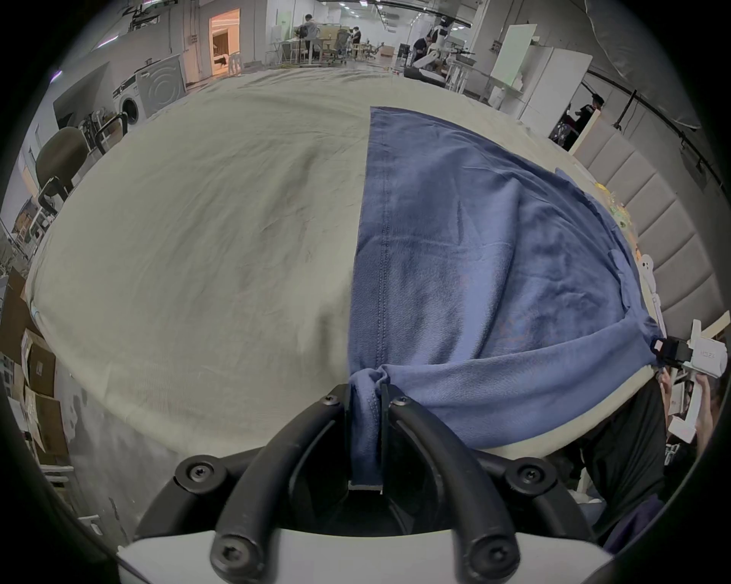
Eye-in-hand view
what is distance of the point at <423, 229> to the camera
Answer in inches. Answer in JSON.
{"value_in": 6.6}
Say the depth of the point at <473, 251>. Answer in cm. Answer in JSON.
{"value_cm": 16.7}
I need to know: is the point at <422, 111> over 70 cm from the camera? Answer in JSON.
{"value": false}
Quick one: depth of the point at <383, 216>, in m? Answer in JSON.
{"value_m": 0.165}
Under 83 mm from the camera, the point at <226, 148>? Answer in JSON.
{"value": false}
